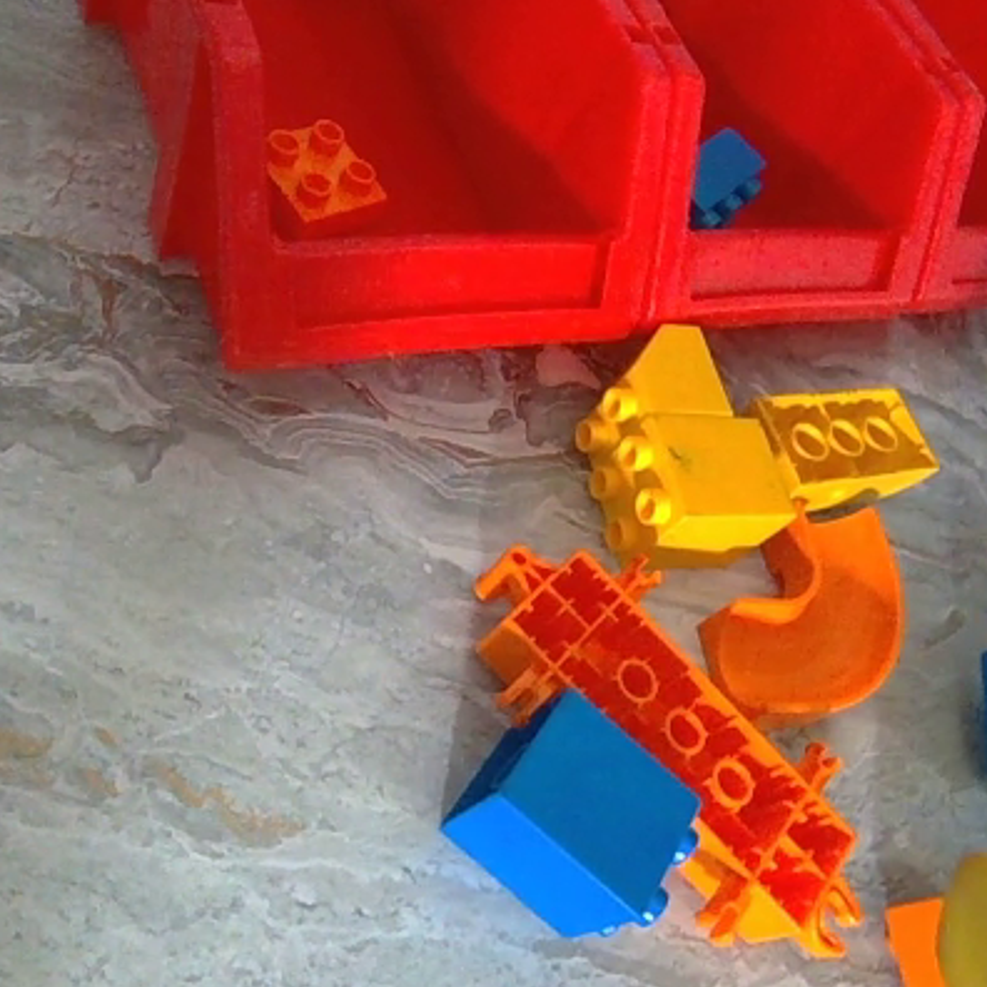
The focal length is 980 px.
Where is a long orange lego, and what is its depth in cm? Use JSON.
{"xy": [766, 861], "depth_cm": 21.8}
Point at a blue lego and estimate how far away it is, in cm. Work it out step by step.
Location: (574, 816)
Edge pixels: (518, 899), (644, 754)
Span in pixels = sqrt((644 - 518)^2 + (899 - 754)^2) = 192 px
Physical span: about 4.2 cm
Distance = focal length * physical span / span in pixels = 980 * 4.2 / 192 = 21.4 cm
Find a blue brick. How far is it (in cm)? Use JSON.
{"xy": [729, 163], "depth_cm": 32.5}
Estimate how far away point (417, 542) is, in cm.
25.2
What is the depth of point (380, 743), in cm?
22.3
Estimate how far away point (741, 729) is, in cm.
23.6
